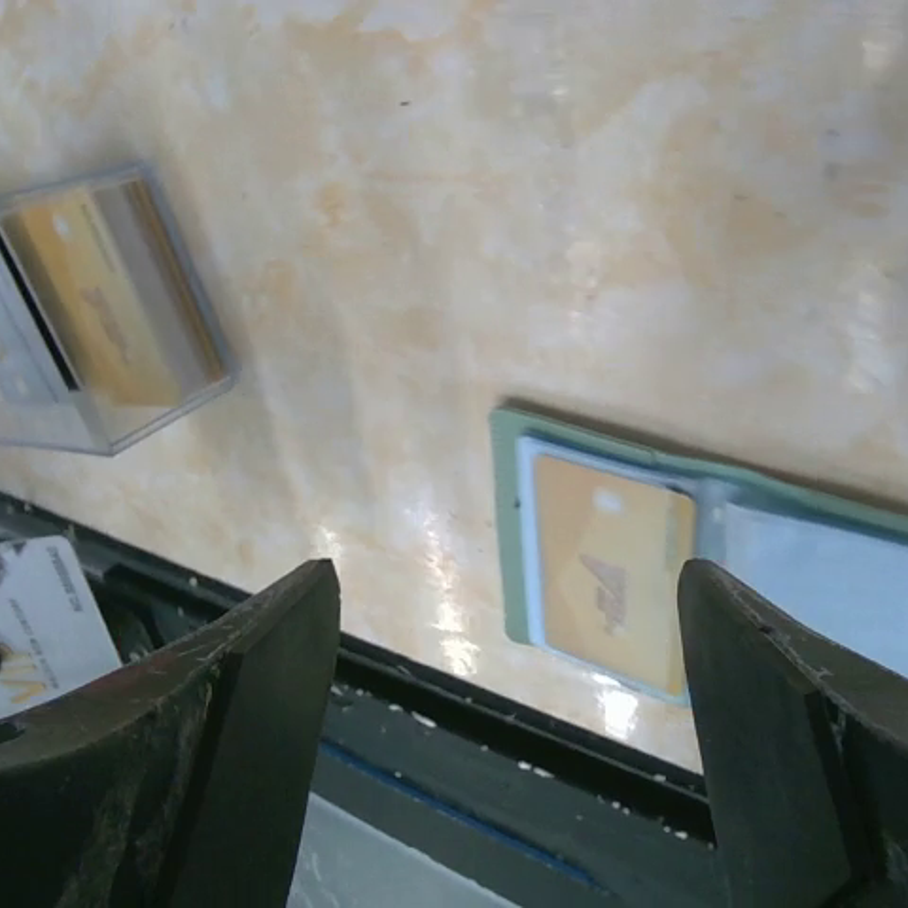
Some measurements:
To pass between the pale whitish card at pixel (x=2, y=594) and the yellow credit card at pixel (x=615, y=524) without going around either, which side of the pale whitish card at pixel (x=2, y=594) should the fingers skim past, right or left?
right
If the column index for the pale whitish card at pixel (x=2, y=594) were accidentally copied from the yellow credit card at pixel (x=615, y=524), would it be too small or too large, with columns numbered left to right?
too large
